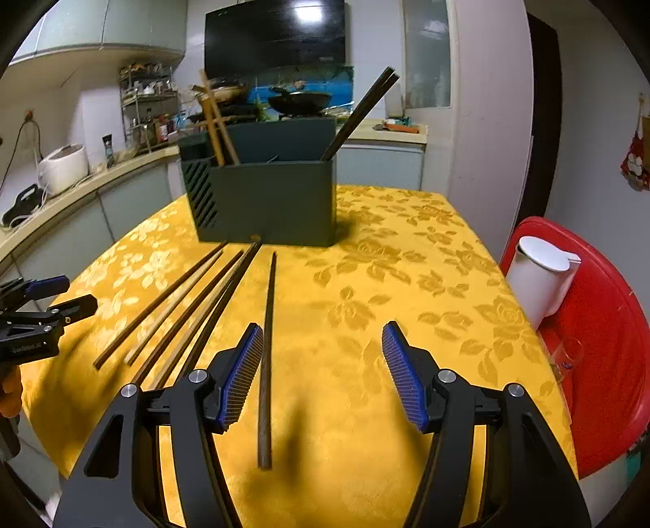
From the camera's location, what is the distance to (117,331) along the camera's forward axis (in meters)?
0.196

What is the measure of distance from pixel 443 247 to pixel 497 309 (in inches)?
5.07

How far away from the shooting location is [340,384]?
16.6 cm

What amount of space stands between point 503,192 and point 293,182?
2.510 ft

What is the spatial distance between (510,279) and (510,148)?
1.580 feet

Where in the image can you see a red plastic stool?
(609, 325)

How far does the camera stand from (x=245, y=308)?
0.234 meters

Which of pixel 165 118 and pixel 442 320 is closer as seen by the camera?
pixel 442 320

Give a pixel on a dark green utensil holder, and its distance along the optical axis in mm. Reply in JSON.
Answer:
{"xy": [268, 199], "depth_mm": 295}

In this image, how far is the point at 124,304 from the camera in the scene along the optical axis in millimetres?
231

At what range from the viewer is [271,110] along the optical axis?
4.248ft

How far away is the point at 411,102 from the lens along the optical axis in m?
1.039

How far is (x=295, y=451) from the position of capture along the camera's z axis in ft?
0.407

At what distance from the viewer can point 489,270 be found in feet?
0.897

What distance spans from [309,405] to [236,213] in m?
0.253

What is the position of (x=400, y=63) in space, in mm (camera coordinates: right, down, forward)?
(456, -1187, 1048)

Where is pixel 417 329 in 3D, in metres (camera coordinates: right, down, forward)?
(0.084, 0.056, 0.206)

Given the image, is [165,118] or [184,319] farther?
[165,118]

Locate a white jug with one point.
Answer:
(540, 276)

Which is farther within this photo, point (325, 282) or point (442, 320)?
point (325, 282)
